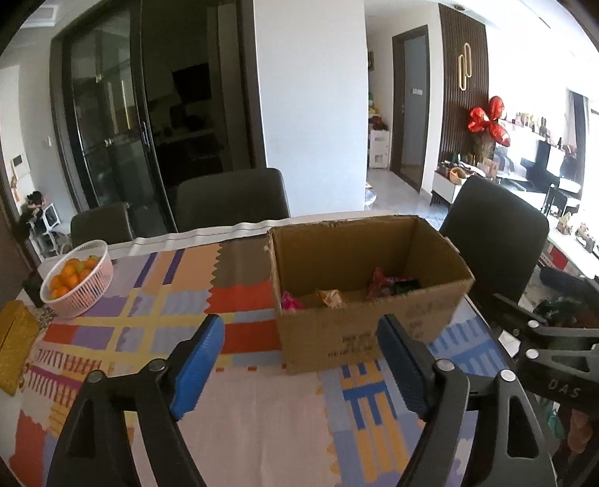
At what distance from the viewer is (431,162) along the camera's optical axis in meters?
2.252

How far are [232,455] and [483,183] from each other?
938 millimetres

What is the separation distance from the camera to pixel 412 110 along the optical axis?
2763 millimetres

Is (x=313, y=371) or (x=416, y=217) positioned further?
(x=416, y=217)

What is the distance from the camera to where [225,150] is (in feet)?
4.891

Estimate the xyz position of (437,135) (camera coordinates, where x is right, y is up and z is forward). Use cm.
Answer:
(143.8, 114.3, 202.6)

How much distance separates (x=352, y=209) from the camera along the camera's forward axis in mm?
1546

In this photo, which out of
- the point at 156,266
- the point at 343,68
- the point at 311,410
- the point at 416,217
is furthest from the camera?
the point at 343,68

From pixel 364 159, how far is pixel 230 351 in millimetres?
1326

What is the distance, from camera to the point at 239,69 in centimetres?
108.4

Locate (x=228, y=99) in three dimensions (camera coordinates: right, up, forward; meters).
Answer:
(-0.435, 0.897, 1.245)

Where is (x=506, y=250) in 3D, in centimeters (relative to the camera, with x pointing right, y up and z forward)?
(62.3, -1.4, 52.4)

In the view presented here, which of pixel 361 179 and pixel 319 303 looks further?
pixel 361 179

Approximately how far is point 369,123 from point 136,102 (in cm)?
319.8

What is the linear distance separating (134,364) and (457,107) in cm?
288.4

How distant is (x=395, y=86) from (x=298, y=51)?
249.4 centimetres

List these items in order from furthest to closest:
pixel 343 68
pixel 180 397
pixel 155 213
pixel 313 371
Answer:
pixel 155 213 → pixel 343 68 → pixel 313 371 → pixel 180 397

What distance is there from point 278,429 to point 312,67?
1420mm

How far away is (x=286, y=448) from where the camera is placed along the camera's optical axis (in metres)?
0.209

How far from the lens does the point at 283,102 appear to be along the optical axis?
1.128 metres

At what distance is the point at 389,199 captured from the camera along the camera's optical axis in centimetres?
253.4

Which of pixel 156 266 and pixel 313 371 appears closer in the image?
pixel 313 371

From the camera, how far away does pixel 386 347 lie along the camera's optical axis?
0.334 feet
